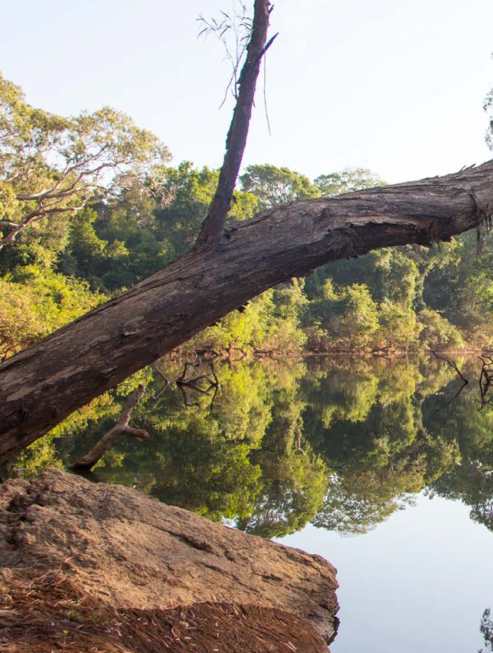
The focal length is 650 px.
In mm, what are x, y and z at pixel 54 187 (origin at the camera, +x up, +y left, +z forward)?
(4816, 6648, 22560)

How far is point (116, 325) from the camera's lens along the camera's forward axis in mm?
2870

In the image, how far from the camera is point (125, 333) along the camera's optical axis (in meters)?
2.86

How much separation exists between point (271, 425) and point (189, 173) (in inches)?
1198

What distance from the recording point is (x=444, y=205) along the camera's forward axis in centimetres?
340

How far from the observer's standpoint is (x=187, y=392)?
19596mm

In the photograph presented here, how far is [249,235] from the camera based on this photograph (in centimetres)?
318

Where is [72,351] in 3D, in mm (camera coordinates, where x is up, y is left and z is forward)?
(-106, 742, 2775)

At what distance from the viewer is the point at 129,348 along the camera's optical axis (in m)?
2.86

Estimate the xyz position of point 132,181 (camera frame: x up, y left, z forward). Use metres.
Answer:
(6.98, 5.48, 31.34)

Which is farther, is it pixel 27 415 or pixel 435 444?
pixel 435 444

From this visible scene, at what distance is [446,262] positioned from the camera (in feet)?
150

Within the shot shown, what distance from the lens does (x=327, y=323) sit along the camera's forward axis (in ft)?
131

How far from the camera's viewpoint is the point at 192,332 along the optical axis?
3096mm

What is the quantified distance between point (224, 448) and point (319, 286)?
106 ft

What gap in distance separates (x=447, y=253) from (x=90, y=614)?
147 feet

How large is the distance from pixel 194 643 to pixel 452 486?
5.77 m

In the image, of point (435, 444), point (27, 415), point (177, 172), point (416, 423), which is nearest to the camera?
point (27, 415)

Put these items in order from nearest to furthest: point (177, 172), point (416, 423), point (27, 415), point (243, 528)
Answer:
point (27, 415), point (243, 528), point (416, 423), point (177, 172)

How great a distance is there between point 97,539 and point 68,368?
6.93 feet

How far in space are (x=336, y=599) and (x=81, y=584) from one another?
2.01 m

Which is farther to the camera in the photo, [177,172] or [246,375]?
[177,172]

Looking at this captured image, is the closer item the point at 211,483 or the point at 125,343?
the point at 125,343
